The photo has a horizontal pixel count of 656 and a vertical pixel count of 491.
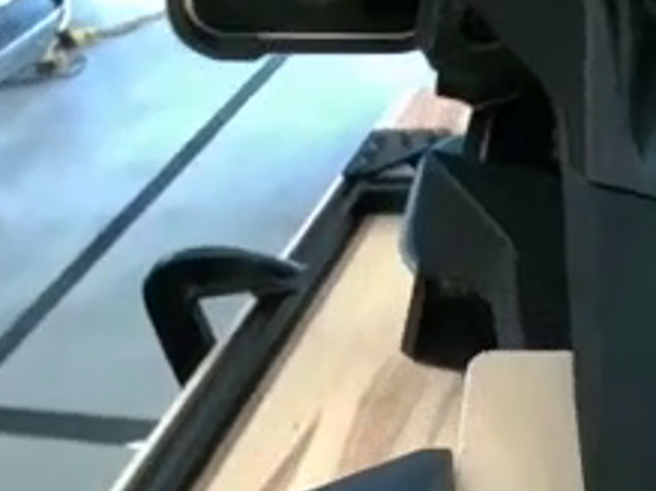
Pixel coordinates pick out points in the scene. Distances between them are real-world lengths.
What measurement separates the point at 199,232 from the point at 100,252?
0.837ft

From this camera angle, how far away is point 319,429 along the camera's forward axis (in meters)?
0.50

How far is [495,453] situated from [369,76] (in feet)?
9.91

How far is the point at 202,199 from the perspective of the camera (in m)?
2.67

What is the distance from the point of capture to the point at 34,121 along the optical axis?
3.43 meters

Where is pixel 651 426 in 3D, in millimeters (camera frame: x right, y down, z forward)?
(31, 17, 88)

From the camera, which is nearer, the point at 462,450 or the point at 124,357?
the point at 462,450

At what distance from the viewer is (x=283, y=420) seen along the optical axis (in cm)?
51.6

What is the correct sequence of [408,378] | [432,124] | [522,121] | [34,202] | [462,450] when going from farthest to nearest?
[34,202] → [432,124] → [408,378] → [522,121] → [462,450]

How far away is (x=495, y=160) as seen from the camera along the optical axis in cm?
15.5

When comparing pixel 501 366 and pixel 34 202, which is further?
pixel 34 202

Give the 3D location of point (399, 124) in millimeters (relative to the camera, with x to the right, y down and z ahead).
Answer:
(57, -91, 747)

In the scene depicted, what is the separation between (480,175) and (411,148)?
53.8cm

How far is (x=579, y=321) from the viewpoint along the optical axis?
0.312ft

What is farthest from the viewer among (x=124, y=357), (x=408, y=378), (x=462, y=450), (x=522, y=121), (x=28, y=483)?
(x=124, y=357)

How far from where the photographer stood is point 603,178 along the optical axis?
97 millimetres

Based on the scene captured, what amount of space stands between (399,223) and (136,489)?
256 mm

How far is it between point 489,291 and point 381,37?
5.3cm

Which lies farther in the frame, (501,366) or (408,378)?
(408,378)

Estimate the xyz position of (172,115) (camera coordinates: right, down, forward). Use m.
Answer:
(-0.464, -0.397, 3.186)

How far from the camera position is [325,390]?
1.725 ft

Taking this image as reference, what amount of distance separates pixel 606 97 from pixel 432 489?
45mm

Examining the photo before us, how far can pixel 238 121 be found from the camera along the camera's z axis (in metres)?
3.04
